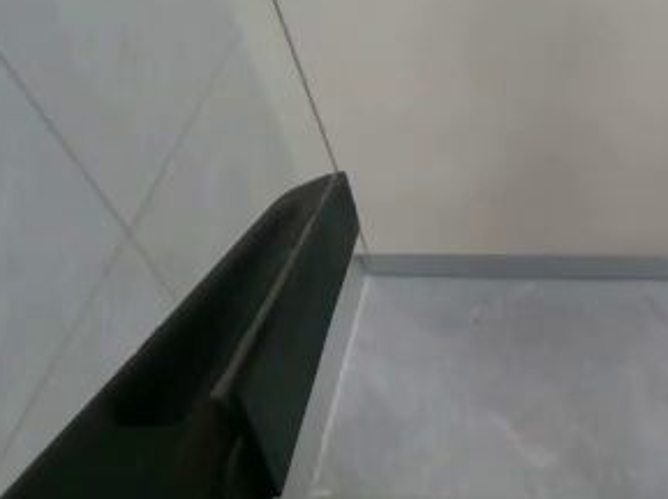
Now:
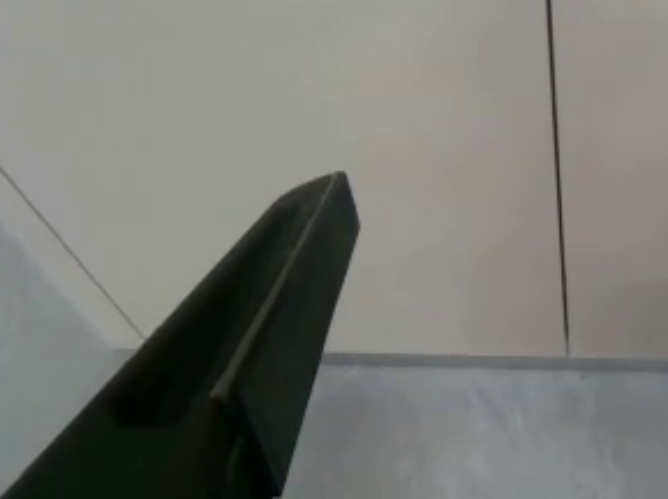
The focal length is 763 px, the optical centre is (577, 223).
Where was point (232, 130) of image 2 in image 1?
[534, 21]
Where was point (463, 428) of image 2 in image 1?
[639, 330]
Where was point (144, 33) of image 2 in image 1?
out of view
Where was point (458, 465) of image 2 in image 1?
[640, 360]
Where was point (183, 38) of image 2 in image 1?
out of view
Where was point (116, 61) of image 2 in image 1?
out of view
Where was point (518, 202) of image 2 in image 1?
out of view
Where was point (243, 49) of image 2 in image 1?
out of view
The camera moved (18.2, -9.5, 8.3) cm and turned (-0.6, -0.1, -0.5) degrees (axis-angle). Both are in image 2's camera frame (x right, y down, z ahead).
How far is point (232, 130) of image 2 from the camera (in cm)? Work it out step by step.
Match in image 1: (534, 21)
Lens distortion: small
Corrected for the turn = (534, 21) rotated by (0.6, 0.1, 0.5) degrees = (537, 12)
Shift in x = 537 - 232 = 305 px
Pixels from centre = 537 - 577 = -40 px
Depth = (focal length × move right - pixels from centre × move ahead) / shift = (763 × 18.2 - (-40) × 8.3) / 305 = (13886.6 - (-332)) / 305 = 14218.6 / 305 = 46.6 cm
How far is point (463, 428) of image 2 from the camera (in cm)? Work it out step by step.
Match in image 1: (639, 330)
Lens distortion: small
Corrected for the turn = (639, 330) rotated by (0.6, 0.1, 0.5) degrees = (639, 322)
Shift in x = 639 - 463 = 176 px
Pixels from centre = 639 - 577 = 62 px
Depth = (focal length × move right - pixels from centre × move ahead) / shift = (763 × 18.2 - 62 × 8.3) / 176 = (13886.6 - 514.6) / 176 = 13372 / 176 = 76.0 cm
